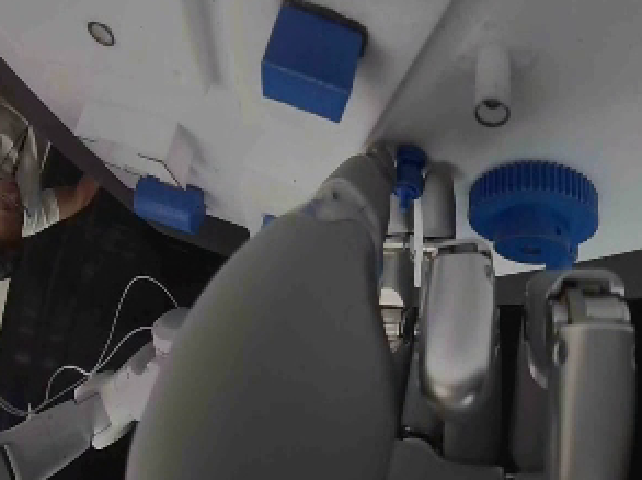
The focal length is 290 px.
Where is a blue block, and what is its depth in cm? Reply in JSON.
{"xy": [312, 53], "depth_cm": 6.0}
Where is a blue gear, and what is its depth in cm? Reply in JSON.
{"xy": [531, 211], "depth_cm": 10.4}
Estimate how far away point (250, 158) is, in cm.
15.8
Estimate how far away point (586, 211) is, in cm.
9.2
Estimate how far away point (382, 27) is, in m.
0.06
